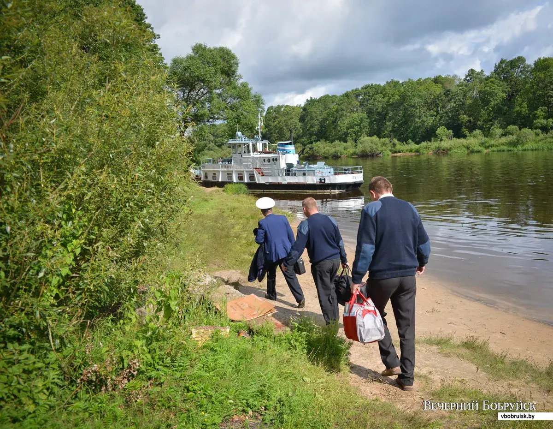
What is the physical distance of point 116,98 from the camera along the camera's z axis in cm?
480

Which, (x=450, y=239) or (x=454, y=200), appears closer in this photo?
(x=450, y=239)

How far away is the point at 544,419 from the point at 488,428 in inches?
21.8

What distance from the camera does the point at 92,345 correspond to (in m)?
3.65

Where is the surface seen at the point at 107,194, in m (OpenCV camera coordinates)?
(-1.74, -0.20, 4.14)

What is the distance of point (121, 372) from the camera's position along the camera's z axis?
347cm

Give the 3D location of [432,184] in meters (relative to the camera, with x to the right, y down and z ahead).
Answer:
(12.22, -2.32, 31.38)

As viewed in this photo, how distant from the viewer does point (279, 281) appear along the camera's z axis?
9203 mm

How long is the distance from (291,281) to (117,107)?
391cm

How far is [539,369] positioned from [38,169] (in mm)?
6198

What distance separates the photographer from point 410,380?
433 centimetres

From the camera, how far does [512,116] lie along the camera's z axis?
6931 centimetres

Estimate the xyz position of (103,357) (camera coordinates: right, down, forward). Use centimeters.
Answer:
(-152, 126, 353)

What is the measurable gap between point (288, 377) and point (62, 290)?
231cm

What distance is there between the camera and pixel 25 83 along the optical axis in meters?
4.87

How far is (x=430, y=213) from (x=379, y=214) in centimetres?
1738

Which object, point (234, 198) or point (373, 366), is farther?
point (234, 198)

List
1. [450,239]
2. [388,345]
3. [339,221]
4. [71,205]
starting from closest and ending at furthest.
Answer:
1. [71,205]
2. [388,345]
3. [450,239]
4. [339,221]

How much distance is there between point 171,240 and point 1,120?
279 centimetres

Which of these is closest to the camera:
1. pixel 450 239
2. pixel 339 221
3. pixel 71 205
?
pixel 71 205

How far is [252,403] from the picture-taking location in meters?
3.52

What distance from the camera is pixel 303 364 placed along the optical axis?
441 cm
